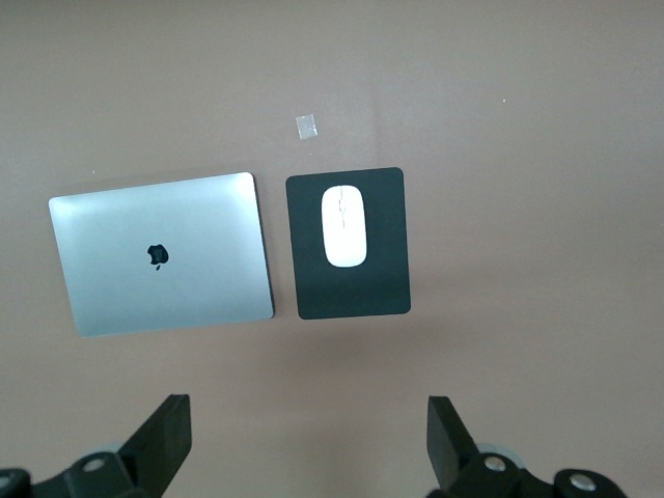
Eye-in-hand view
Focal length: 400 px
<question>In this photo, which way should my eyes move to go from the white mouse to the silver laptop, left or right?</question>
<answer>left</answer>
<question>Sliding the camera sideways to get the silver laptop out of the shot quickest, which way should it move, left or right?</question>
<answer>right</answer>
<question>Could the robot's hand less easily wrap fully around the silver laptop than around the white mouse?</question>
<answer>yes</answer>
